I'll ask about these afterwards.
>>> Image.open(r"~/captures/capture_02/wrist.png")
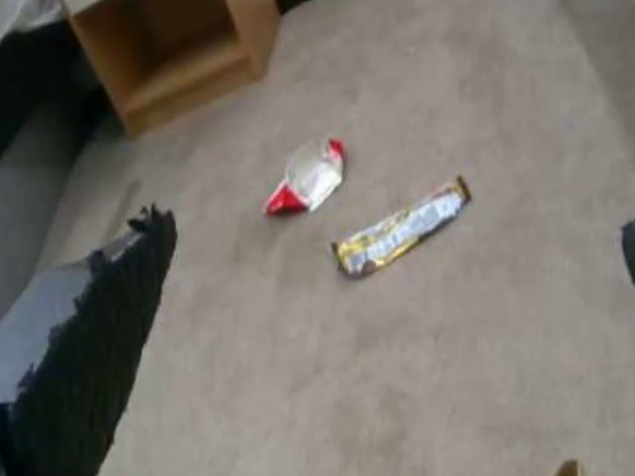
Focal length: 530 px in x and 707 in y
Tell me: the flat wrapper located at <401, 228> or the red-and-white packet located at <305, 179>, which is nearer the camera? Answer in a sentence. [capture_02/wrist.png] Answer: Of the flat wrapper located at <401, 228> and the red-and-white packet located at <305, 179>, the one in front from the camera's view is the flat wrapper.
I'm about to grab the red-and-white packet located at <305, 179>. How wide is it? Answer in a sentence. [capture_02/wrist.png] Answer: The red-and-white packet located at <305, 179> is roughly 8.5 cm across.
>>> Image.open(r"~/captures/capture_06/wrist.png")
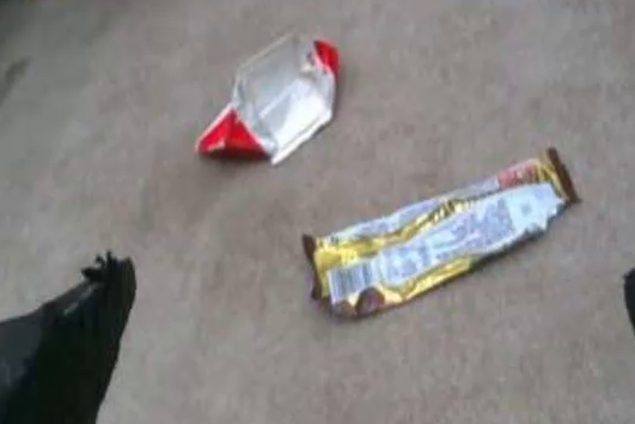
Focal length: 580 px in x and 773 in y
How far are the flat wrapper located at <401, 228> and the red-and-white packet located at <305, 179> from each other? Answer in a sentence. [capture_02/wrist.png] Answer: The red-and-white packet located at <305, 179> lies at a distance from the flat wrapper located at <401, 228> of about 21.7 cm.
